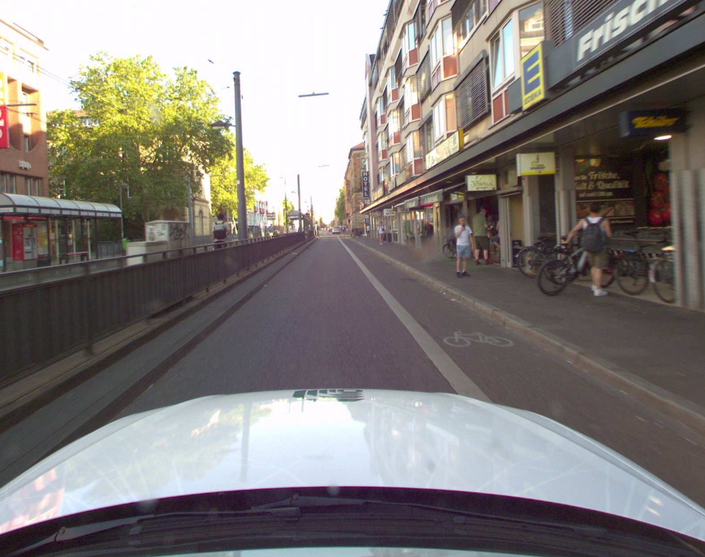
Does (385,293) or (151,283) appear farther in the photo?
(385,293)

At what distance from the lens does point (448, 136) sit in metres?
13.9

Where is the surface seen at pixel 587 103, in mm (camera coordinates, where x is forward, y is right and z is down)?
(6897, 3772, -2800)

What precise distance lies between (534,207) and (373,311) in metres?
6.16

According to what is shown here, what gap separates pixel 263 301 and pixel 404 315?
3.11 m

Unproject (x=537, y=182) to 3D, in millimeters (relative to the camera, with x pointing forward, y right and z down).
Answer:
(11337, 4794, -2514)

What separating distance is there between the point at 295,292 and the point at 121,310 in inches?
207

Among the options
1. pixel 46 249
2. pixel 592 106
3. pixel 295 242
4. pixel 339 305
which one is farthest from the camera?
pixel 295 242

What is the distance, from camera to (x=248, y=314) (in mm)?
7514

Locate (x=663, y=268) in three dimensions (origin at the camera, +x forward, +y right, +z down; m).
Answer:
(7.33, 5.01, -0.19)

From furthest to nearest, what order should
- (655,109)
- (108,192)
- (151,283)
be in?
(108,192), (655,109), (151,283)

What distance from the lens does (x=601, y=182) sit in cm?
1138

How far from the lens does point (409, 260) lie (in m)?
17.0

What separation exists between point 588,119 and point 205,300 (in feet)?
24.4

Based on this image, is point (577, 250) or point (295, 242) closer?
point (577, 250)

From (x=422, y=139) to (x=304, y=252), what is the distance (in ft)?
30.7

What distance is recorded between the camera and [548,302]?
25.1ft

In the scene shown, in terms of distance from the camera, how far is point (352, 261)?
18766 millimetres

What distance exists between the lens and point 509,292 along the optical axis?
8922 millimetres

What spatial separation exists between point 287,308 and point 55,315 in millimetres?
4757

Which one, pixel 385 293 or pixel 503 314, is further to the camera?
pixel 385 293

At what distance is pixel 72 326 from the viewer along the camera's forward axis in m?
4.01

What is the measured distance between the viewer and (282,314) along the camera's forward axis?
7679mm
